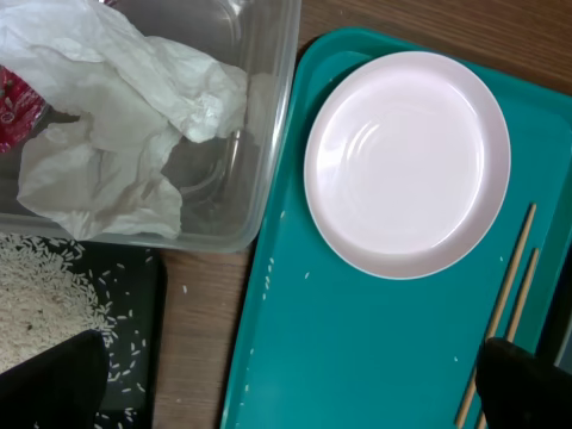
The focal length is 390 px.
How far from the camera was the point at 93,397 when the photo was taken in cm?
9.0

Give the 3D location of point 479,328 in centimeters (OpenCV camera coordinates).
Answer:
(19.3, 11.4, 38.0)

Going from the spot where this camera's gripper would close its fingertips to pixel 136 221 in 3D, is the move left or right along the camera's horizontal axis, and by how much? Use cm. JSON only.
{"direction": "left", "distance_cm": 7.5}

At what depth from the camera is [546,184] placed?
36.6 centimetres

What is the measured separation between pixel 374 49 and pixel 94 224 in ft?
0.792

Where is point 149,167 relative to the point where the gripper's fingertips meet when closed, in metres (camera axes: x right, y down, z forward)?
(-0.086, -0.063, 0.148)

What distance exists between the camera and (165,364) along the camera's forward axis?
32.7 cm

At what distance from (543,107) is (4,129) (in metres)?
0.432

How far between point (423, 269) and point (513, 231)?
0.353 ft

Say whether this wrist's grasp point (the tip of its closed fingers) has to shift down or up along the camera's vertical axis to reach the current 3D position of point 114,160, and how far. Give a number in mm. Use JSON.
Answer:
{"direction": "up", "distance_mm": 66}

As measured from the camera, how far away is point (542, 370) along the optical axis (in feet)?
0.240

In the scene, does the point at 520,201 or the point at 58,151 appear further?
the point at 520,201

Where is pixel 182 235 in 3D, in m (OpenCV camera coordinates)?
(-0.055, 0.011, 0.208)

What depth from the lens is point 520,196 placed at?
0.362 metres

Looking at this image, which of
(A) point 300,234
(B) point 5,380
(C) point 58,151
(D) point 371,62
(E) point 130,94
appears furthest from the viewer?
(A) point 300,234

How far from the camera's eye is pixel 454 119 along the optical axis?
0.330 meters

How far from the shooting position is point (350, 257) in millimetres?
324

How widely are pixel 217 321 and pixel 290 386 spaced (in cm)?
9.3

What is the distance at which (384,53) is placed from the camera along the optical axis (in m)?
0.308

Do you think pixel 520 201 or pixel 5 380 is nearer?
pixel 5 380

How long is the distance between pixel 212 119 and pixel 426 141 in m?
0.183

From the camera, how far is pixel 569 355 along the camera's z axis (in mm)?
359

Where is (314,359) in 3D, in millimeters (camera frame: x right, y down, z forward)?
(25, 132, 351)

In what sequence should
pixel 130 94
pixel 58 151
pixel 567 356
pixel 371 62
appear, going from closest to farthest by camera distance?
pixel 58 151 → pixel 130 94 → pixel 371 62 → pixel 567 356

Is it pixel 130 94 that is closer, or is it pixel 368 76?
pixel 130 94

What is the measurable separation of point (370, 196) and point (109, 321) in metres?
0.235

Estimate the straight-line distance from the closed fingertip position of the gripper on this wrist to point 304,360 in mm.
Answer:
273
